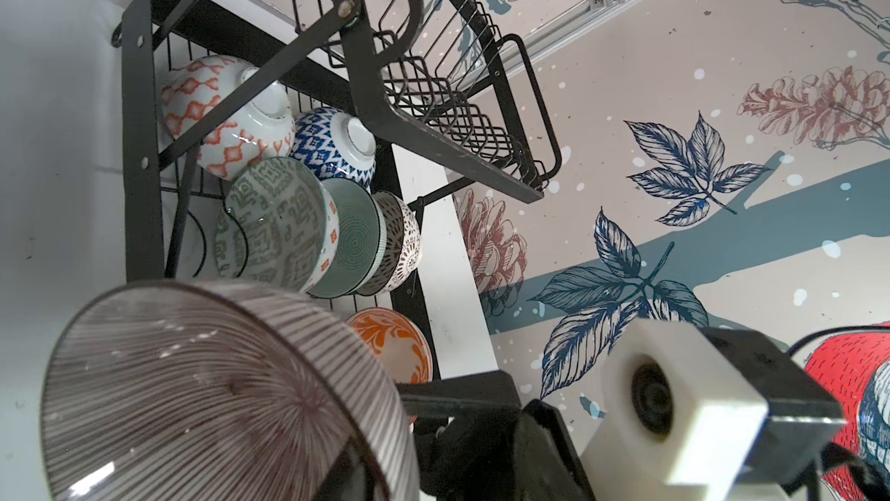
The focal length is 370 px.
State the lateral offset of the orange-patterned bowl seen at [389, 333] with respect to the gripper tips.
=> 5.9 centimetres left or so.
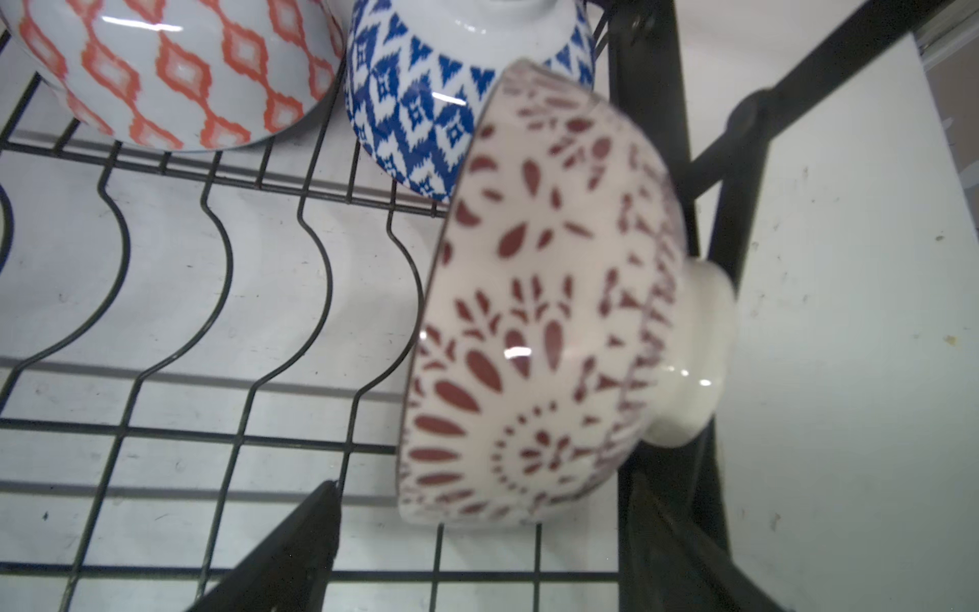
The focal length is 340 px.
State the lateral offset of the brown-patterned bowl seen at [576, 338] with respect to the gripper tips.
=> 1.3 centimetres right or so.
